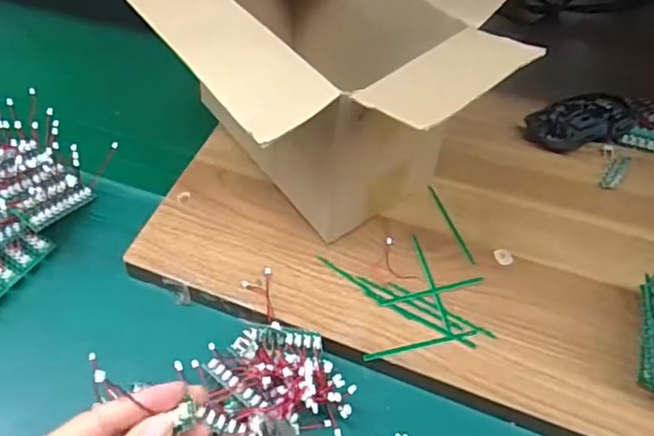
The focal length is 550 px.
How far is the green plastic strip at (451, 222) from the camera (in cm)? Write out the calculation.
Edge pixels: (428, 186), (474, 264)
Actual span ≈ 8.0 cm
Span in pixels = √((474 − 428)² + (264 − 186)²) = 91 px
Depth = focal length × actual span ÷ span in pixels = 550 × 8.0 ÷ 91 = 48.4 cm
